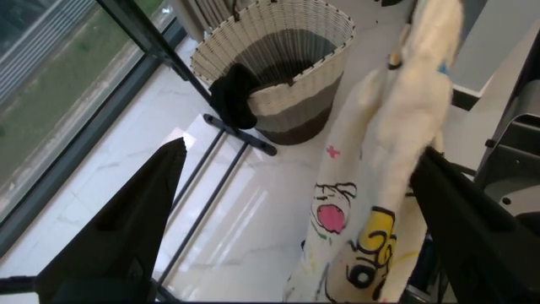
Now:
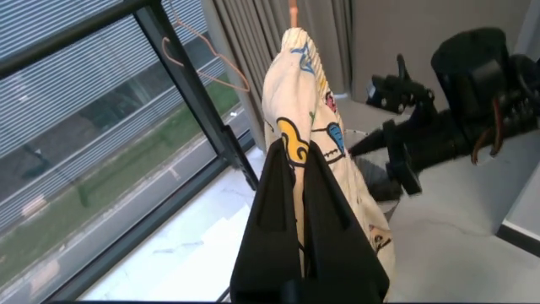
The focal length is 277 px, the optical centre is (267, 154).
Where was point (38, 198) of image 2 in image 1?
out of view
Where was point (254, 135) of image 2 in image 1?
[184, 24]
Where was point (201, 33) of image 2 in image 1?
out of view
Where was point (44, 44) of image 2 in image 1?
out of view
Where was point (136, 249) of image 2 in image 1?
[78, 169]
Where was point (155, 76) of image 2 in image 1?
out of view
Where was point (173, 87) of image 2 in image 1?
out of view
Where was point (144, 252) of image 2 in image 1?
[88, 169]
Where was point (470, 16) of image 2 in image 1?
out of view
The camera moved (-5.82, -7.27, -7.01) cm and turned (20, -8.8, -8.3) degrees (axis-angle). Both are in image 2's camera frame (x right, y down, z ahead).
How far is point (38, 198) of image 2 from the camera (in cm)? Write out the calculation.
Match in image 1: out of view, so can't triangulate
Estimated depth ≈ 119.7 cm
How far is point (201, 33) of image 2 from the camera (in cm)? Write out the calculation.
Match in image 1: out of view, so can't triangulate
Estimated depth ≈ 138.4 cm
